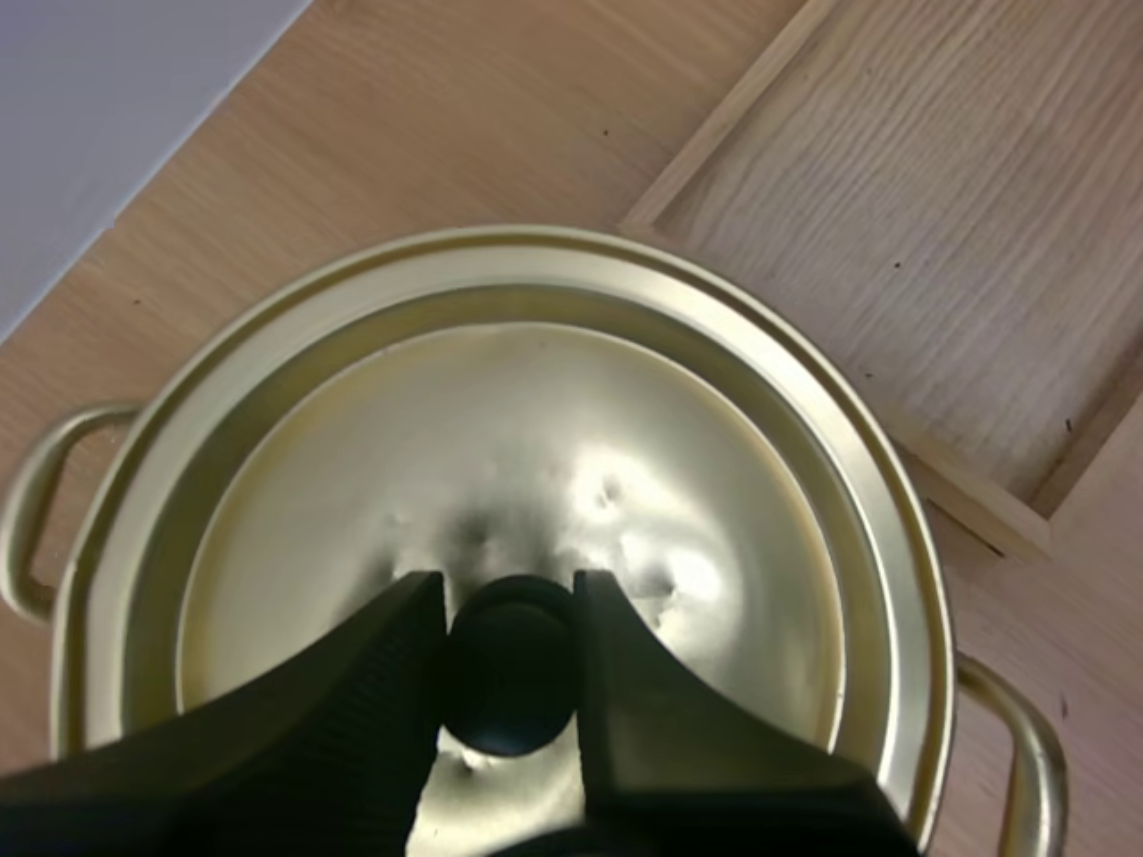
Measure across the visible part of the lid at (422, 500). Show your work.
True span ≈ 16.1 cm
Opposite edges: (116, 468), (933, 555)
Span in the image = sqrt((933 - 116)^2 + (555 - 468)^2) = 822 px
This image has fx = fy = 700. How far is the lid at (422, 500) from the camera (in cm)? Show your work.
Distance from the camera = focal length * true span / span in the image = 700 * 16.1 / 822 = 13.7 cm
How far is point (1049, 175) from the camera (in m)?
0.228
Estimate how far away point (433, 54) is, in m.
0.248
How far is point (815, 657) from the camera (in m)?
0.143
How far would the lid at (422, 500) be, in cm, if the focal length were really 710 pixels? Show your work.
Distance from the camera = focal length * true span / span in the image = 710 * 16.1 / 822 = 13.9 cm
